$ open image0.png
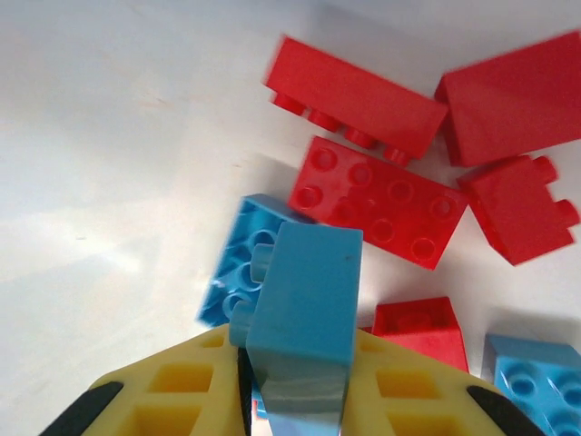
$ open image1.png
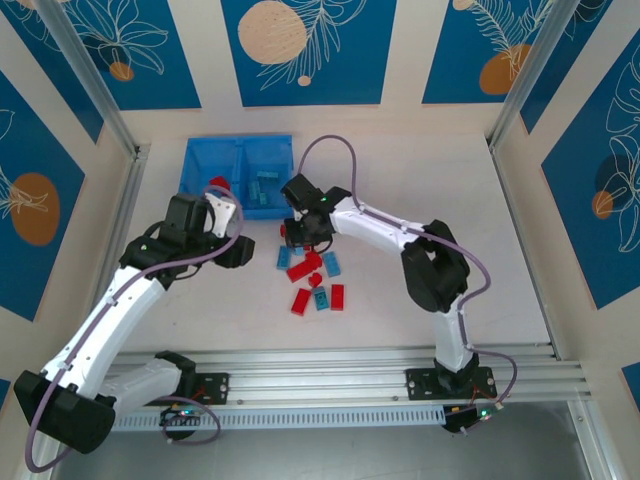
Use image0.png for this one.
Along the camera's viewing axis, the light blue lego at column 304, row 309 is 2.6 inches out.
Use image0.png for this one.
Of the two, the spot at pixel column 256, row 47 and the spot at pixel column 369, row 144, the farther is the spot at pixel column 256, row 47.
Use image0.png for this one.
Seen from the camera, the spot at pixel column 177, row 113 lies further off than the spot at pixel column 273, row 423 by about 3.6 inches.
